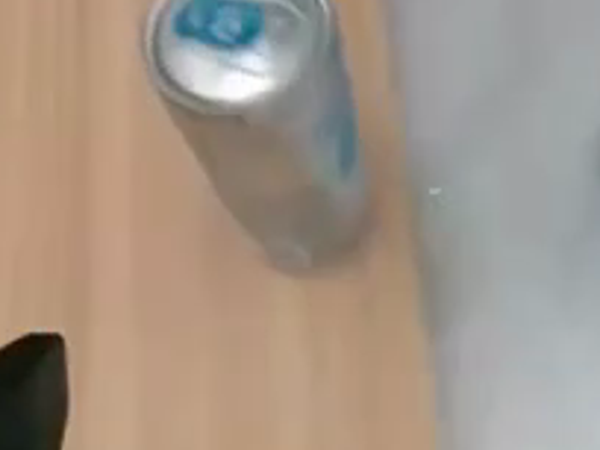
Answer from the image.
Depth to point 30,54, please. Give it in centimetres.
40.9 cm
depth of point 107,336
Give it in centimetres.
35.8 cm
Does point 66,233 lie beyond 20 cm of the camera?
yes
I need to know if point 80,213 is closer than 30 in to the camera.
yes
